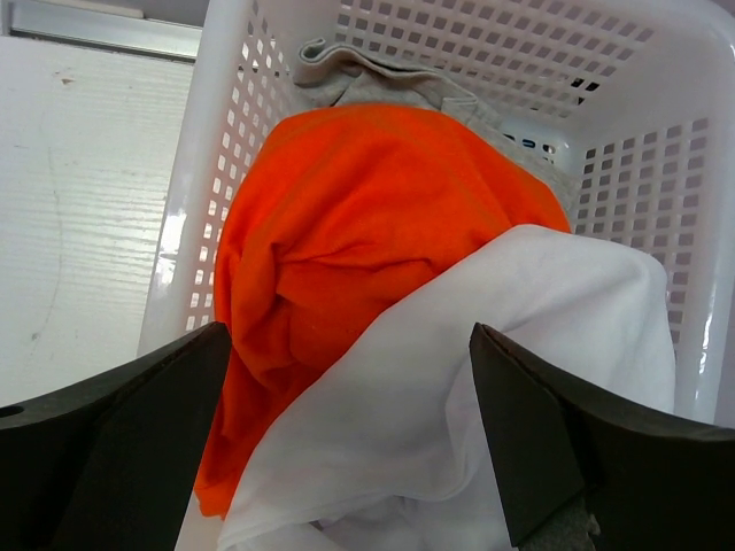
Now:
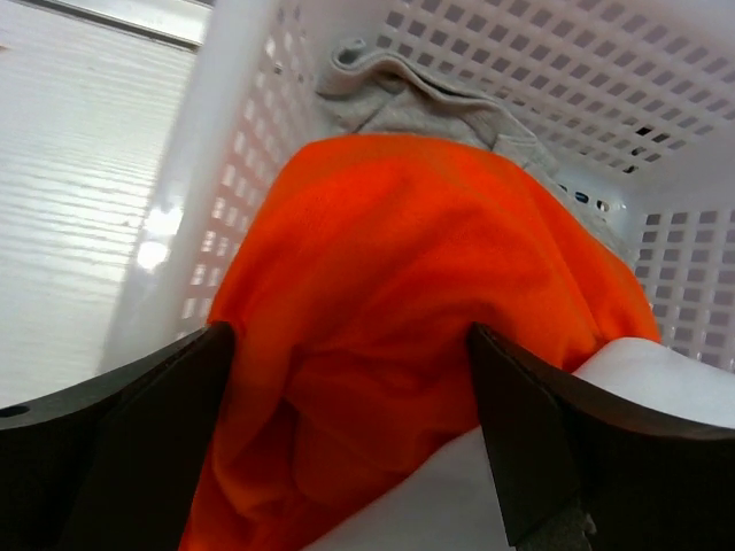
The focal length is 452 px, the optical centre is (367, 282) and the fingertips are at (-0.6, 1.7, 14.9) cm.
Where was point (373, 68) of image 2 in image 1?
[333, 58]
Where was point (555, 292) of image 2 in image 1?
[468, 203]
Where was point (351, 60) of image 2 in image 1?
[316, 54]
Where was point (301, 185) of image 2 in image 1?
[278, 145]
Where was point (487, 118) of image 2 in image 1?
[433, 86]
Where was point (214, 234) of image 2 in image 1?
[220, 183]
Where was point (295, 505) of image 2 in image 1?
[294, 378]
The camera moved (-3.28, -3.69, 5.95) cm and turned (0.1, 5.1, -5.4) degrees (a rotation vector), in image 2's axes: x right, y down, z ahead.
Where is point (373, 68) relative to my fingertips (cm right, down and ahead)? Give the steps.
Same point in image 1: (333, 58)
Lens distortion: small
Without the rotation = (333, 58) rotated by (-0.1, -5.1, 5.4) degrees = (314, 53)
Shift in x = 314 - 373 = -59 px
Pixels from centre = 314 - 367 = -53 px
Depth = (focal length * move right - pixels from centre * move ahead) / shift = (452 * (-3.28) - (-53) * 5.95) / (-59) = (-1482.56 - (-315.35)) / (-59) = -1167.21 / (-59) = 19.8 cm
Right of the camera = (x - centre x) * depth / focal length = (373 - 367) * 19.8 / 452 = 0.3 cm
Down from the camera = (y - centre y) * depth / focal length = (68 - 282) * 19.8 / 452 = -9.4 cm
From the fingertips = (right, down, depth) - fingertips = (0.3, -9.4, 19.8) - (-0.6, 1.7, 14.9) = (0.9, -11.1, 4.9) cm
If I closed now, would that point be between the fingertips? no
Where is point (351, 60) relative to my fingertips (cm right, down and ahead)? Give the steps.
Same point in image 1: (316, 54)
Lens distortion: small
Without the rotation = (316, 54) rotated by (-0.1, -5.1, 5.4) degrees = (297, 47)
Shift in x = 297 - 351 = -54 px
Pixels from centre = 297 - 367 = -70 px
Depth = (focal length * move right - pixels from centre * move ahead) / shift = (452 * (-3.28) - (-70) * 5.95) / (-54) = (-1482.56 - (-416.5)) / (-54) = -1066.06 / (-54) = 19.7 cm
Right of the camera = (x - centre x) * depth / focal length = (351 - 367) * 19.7 / 452 = -0.7 cm
Down from the camera = (y - centre y) * depth / focal length = (60 - 282) * 19.7 / 452 = -9.7 cm
From the fingertips = (right, down, depth) - fingertips = (-0.7, -9.7, 19.7) - (-0.6, 1.7, 14.9) = (-0.1, -11.4, 4.8) cm
If I closed now, would that point be between the fingertips? no
